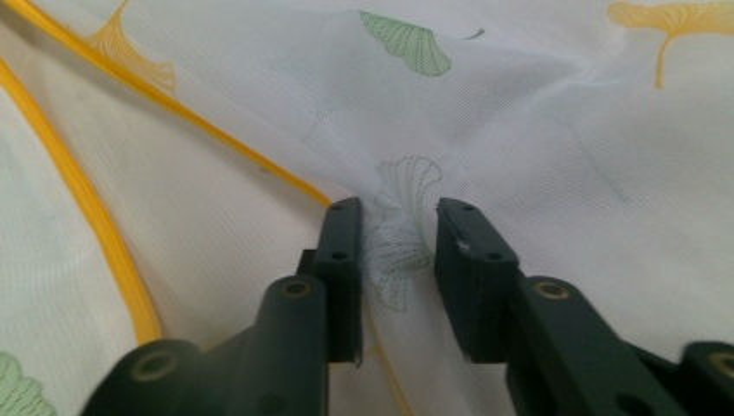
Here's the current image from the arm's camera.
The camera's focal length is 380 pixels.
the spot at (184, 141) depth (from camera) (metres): 0.110
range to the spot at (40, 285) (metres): 0.091
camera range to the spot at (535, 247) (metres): 0.105
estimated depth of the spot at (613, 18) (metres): 0.136
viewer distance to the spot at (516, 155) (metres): 0.110
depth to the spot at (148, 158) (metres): 0.105
